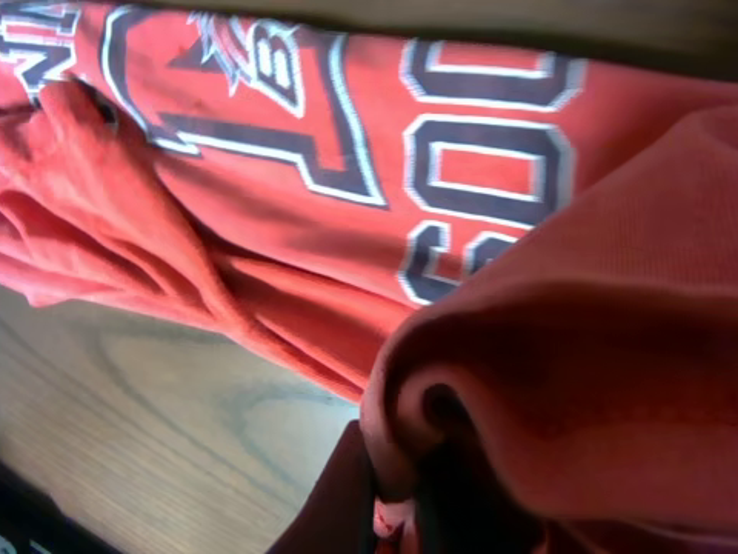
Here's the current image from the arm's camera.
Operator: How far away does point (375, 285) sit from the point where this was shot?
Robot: I'd estimate 17.0 cm.
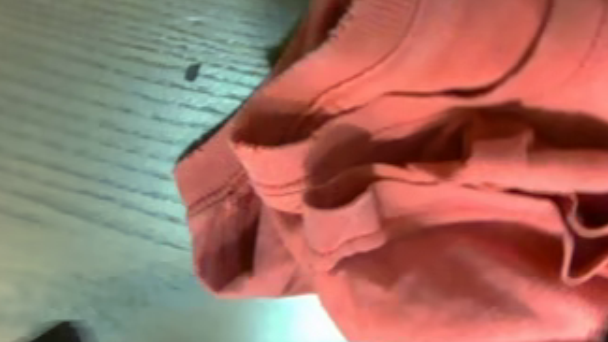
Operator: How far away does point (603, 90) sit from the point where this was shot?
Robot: I'd estimate 15.5 cm.
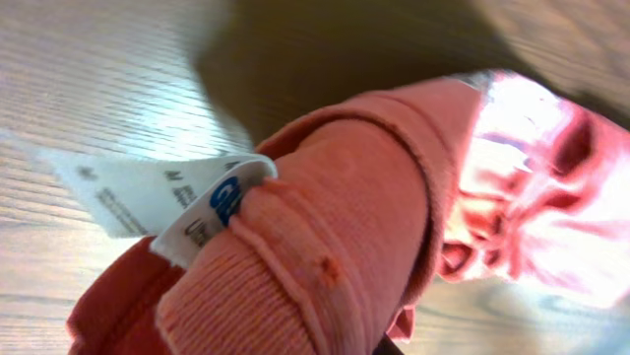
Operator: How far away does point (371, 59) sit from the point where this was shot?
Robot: I'd estimate 18.5 cm.
